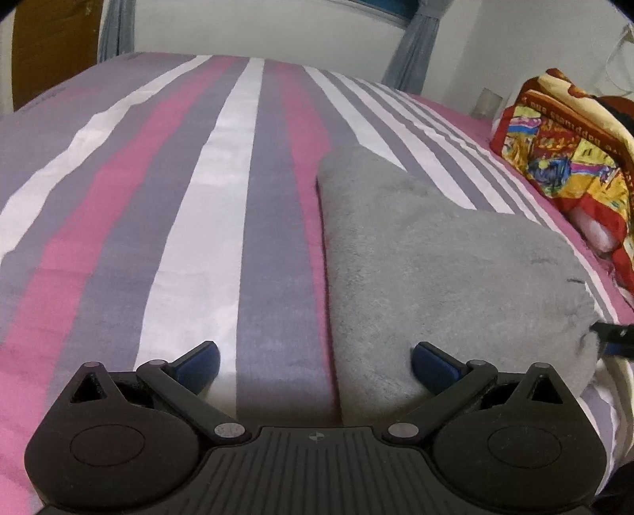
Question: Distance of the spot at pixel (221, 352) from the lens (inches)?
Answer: 5.4 inches

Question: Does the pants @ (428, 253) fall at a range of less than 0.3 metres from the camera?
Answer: yes

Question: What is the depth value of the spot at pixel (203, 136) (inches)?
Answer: 12.2 inches

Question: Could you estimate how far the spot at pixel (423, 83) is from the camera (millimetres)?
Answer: 1609 millimetres

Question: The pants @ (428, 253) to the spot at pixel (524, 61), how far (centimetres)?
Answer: 176.9 centimetres

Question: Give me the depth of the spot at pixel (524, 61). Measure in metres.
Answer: 0.996 metres

